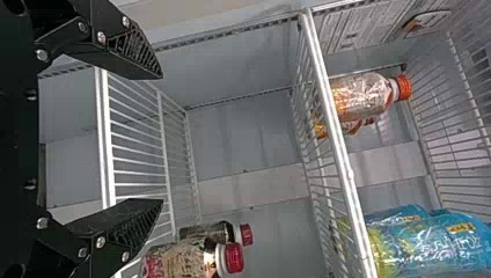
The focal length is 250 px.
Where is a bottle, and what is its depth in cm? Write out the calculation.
Location: (191, 257)
Edges: (144, 257), (242, 257)
Apparent size = 242 - 144 = 98 px
True size ≈ 13.2 cm
Distance from the camera = focal length × true size / apparent size = 250 × 13.2 / 98 = 33.7 cm
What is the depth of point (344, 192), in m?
0.282
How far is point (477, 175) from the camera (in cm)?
51.8
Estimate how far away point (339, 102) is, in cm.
35.2
